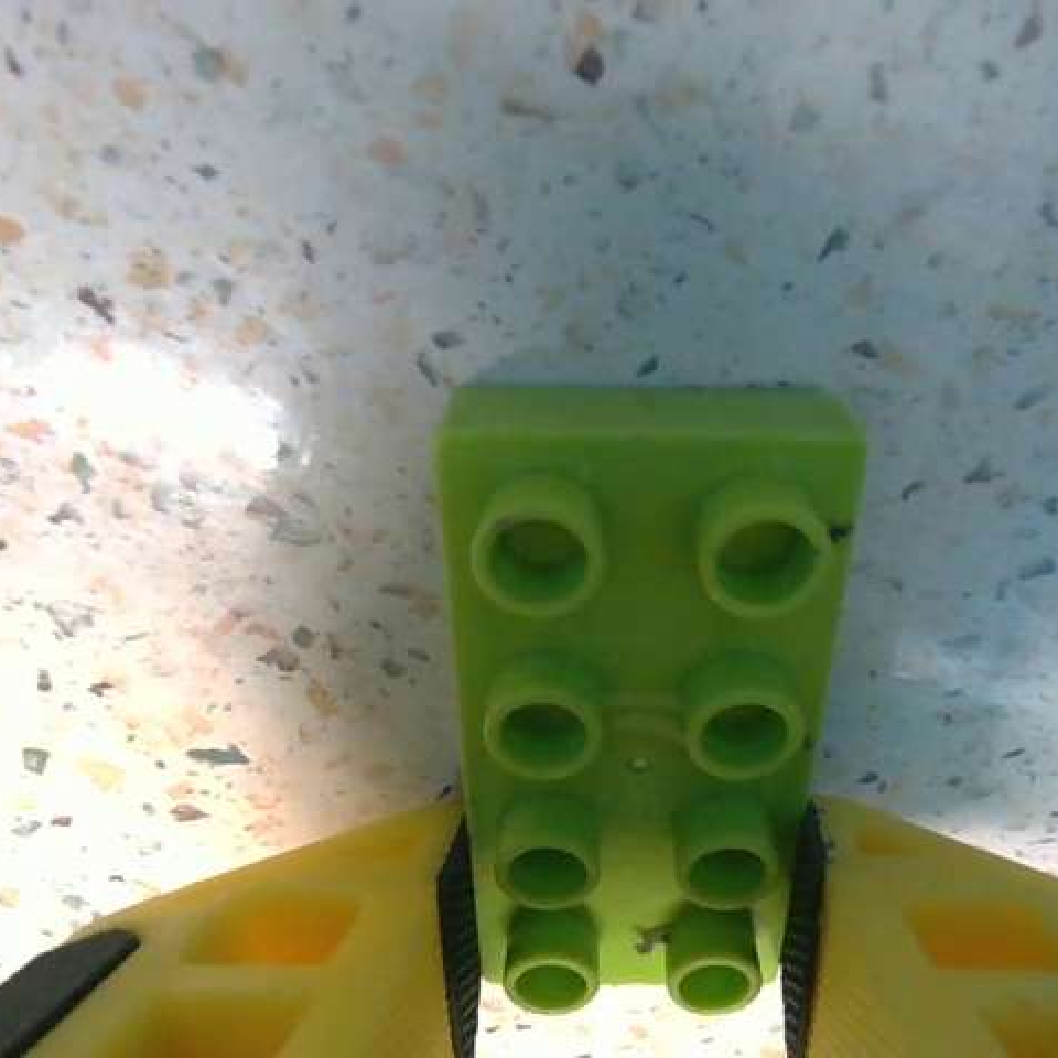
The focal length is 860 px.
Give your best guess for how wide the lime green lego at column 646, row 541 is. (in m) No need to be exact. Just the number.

0.03

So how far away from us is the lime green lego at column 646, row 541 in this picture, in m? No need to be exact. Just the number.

0.07

